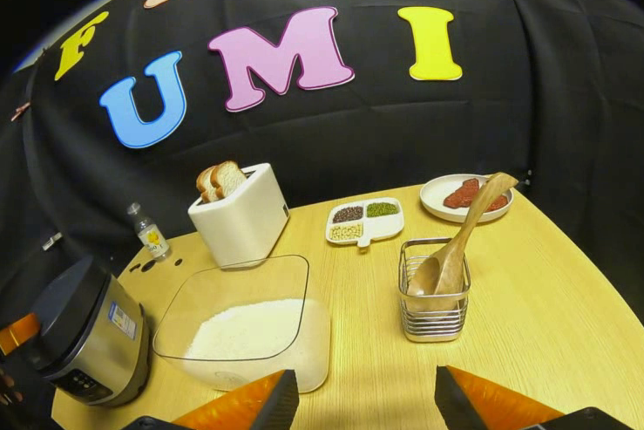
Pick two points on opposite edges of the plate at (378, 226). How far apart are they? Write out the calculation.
Physical span ~ 16.8 cm
Edge pixels: (325, 229), (404, 216)
Span in pixels = sqrt((404 - 325)**2 + (229 - 216)**2) = 80 px
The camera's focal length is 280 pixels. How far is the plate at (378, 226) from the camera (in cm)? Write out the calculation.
Distance from the camera = focal length * physical span / span in pixels = 280 * 16.8 / 80 = 58.8 cm
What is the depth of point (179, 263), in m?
0.62
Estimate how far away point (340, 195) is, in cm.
83.8
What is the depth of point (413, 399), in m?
0.27
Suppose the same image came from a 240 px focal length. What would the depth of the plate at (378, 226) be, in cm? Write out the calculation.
Distance from the camera = focal length * physical span / span in pixels = 240 * 16.8 / 80 = 50.4 cm
